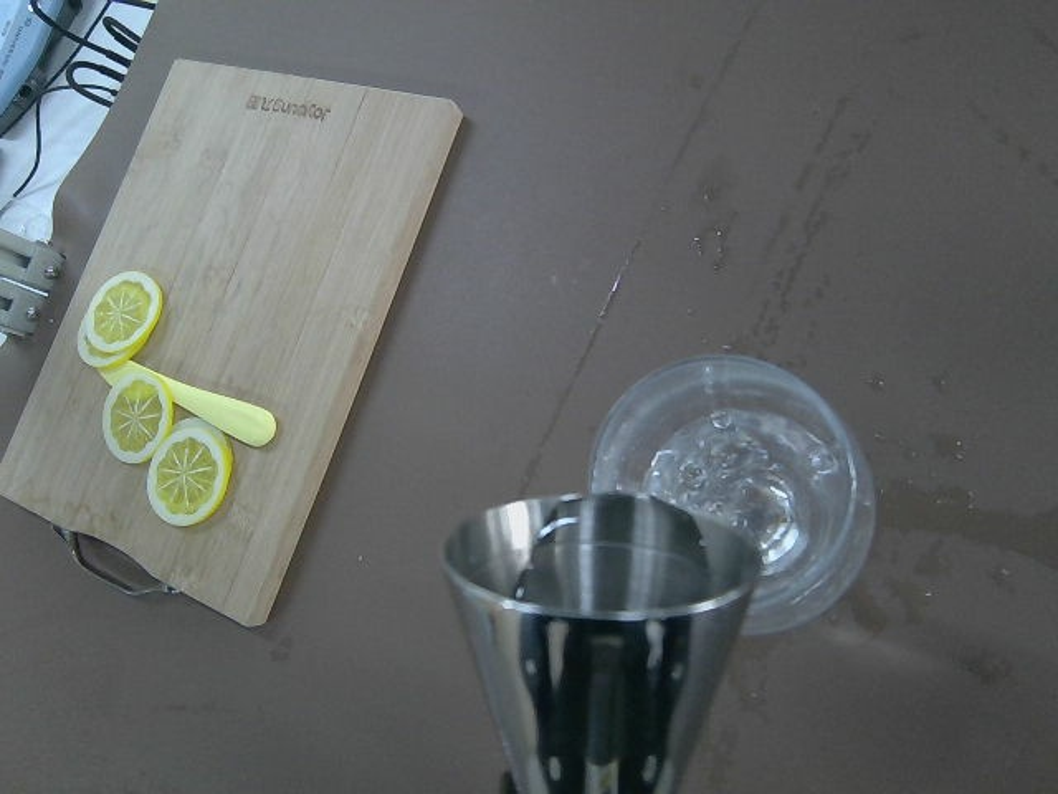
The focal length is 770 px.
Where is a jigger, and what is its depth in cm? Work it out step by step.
Location: (622, 632)
Edges: (470, 643), (733, 643)
Apparent span = 733 - 470 = 263 px
True span ≈ 5.2 cm
Distance = focal length × true span / apparent span = 770 × 5.2 / 263 = 15.2 cm
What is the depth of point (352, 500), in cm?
44.1
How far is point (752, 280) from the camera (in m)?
0.390
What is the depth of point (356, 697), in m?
0.415
